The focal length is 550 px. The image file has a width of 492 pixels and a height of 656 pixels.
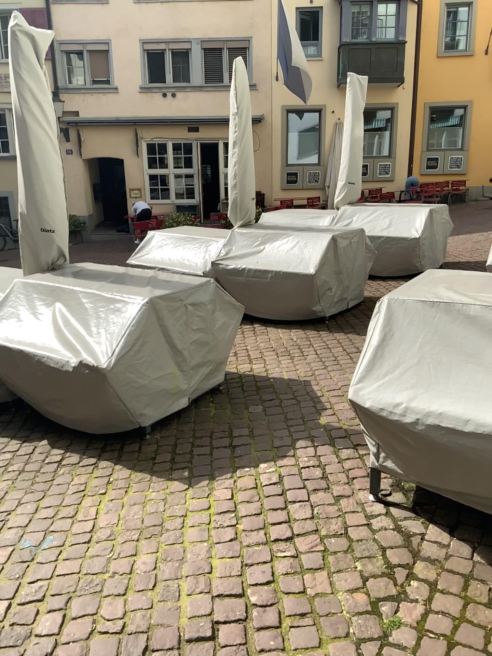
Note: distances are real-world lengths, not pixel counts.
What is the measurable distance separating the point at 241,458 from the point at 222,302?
4.01 ft

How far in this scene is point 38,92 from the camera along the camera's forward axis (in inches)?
144

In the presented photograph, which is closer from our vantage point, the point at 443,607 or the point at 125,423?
the point at 443,607

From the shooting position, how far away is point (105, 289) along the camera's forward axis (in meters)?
3.47

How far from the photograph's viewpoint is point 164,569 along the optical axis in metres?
2.19

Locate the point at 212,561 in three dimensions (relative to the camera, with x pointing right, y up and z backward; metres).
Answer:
(-0.13, -0.96, -2.19)

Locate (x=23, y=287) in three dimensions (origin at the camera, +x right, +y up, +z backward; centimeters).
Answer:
(-153, 23, -377)

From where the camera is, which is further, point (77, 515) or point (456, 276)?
point (77, 515)

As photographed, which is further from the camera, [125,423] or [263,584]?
[125,423]

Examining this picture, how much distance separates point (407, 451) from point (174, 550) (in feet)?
3.42

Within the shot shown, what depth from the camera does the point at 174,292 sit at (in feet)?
11.3

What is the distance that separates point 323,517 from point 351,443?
72cm

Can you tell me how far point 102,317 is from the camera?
332 cm

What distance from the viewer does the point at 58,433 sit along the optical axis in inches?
144

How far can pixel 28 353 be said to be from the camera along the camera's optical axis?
3.31 meters

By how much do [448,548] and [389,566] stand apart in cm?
26

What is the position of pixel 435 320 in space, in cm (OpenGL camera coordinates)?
(77, 0, -221)

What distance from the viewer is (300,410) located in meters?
3.54

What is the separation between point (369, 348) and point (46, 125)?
2773 mm

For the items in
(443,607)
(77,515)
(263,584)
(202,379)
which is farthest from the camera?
(202,379)

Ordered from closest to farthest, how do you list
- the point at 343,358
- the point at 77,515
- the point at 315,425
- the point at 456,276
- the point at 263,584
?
the point at 263,584 → the point at 456,276 → the point at 77,515 → the point at 315,425 → the point at 343,358

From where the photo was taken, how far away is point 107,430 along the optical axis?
3352 millimetres

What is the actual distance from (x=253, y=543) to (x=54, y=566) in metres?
0.84
